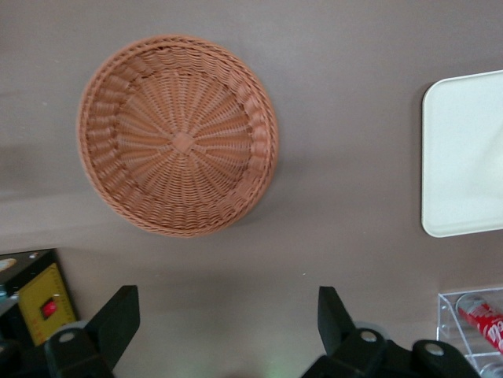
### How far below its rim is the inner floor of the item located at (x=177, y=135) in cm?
4.8

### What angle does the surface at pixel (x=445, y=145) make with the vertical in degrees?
90

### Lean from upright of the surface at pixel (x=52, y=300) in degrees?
0

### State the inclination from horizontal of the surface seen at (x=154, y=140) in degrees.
2

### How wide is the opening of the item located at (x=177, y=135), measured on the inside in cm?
27.4

